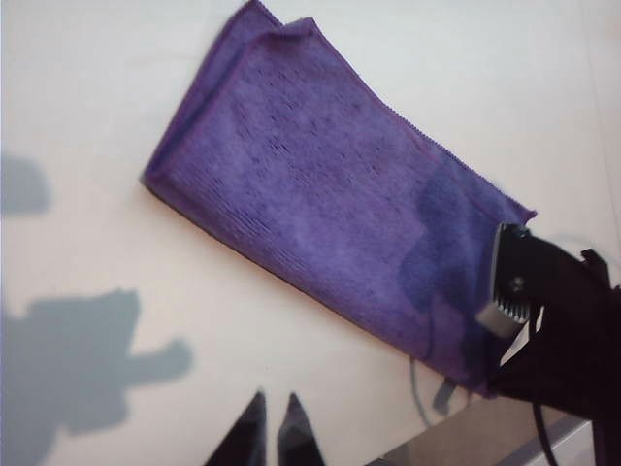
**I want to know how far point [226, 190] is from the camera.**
246 millimetres

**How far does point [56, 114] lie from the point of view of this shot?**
212 millimetres

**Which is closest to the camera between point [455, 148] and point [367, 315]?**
Point [367, 315]

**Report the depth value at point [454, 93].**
359 millimetres

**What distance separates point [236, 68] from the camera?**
251 millimetres

